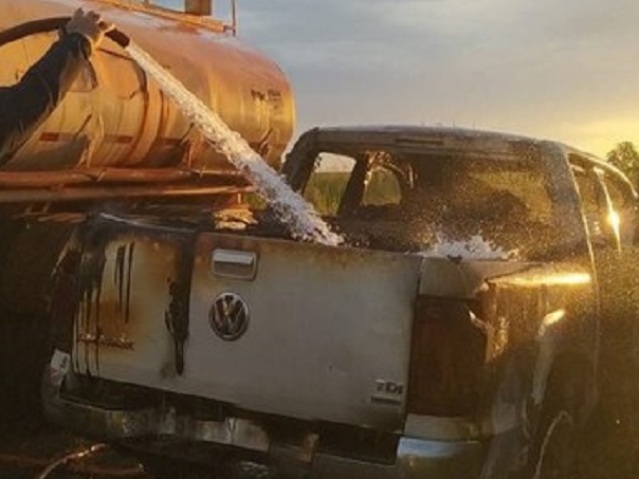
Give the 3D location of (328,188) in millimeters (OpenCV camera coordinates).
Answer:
(73, -421, 8738)

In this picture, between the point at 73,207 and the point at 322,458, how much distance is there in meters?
4.56

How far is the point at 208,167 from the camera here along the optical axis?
9667 mm

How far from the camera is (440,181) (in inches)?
243

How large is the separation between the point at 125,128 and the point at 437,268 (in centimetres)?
476

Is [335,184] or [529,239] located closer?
[529,239]

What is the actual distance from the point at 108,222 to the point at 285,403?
114cm

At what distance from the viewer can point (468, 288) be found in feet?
12.8

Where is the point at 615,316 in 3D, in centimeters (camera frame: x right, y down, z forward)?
(158, 41, 572)

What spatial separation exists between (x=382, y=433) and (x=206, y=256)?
979mm

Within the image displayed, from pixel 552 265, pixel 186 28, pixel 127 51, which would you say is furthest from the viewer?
pixel 186 28

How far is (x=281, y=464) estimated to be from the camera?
13.5 feet

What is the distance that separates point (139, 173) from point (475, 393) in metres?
5.23

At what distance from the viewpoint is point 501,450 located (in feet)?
13.5

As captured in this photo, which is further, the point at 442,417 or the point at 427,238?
the point at 427,238

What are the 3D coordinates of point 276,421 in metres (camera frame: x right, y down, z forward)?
(-0.17, 0.73, 4.22)

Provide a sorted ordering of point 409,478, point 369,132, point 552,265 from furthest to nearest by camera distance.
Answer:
point 369,132, point 552,265, point 409,478

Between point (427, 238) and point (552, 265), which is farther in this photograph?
point (427, 238)

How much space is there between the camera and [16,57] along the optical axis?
7.08 meters

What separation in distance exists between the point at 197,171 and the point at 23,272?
2.78 metres

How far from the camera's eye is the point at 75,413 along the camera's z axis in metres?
4.54

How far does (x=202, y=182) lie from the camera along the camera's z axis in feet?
31.7

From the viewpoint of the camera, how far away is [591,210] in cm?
623
